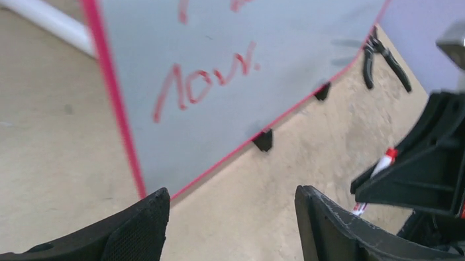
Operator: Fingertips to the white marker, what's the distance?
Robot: ~17.4 centimeters
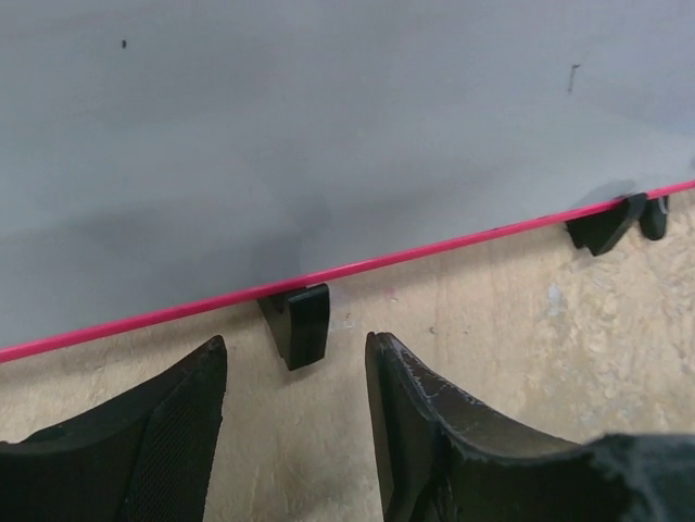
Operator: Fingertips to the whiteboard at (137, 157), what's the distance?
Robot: ~7.9 centimeters
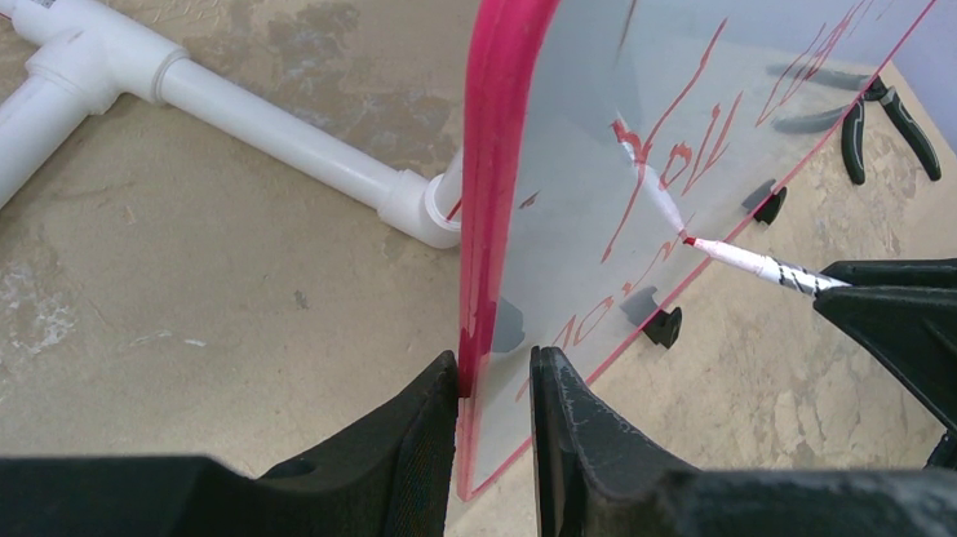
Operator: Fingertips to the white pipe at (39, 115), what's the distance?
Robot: ~25.8 centimeters
